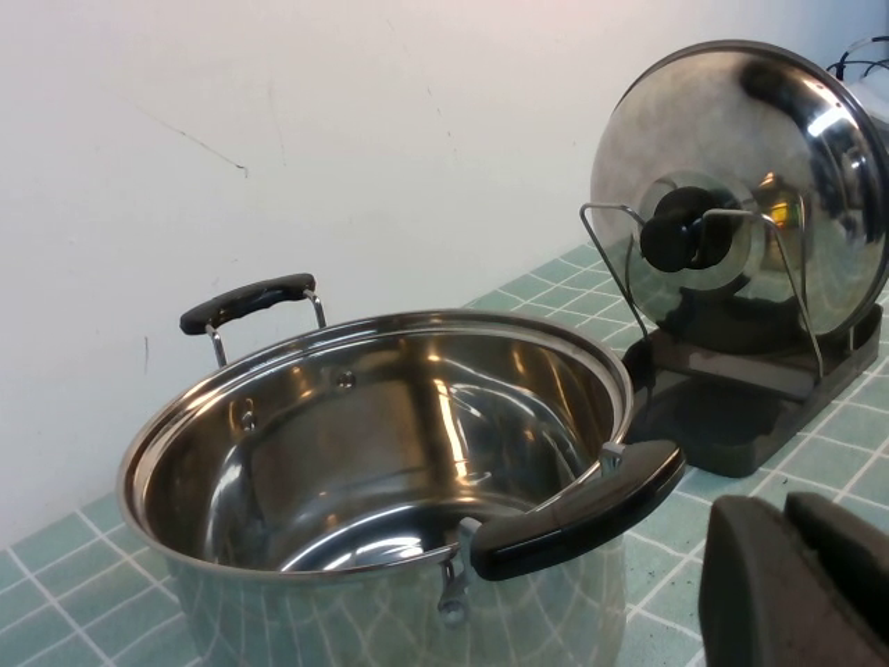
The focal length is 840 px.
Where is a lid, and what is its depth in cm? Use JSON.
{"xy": [742, 125], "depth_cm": 51.9}
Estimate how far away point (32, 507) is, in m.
0.595
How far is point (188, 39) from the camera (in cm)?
58.3
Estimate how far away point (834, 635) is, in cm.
7.7
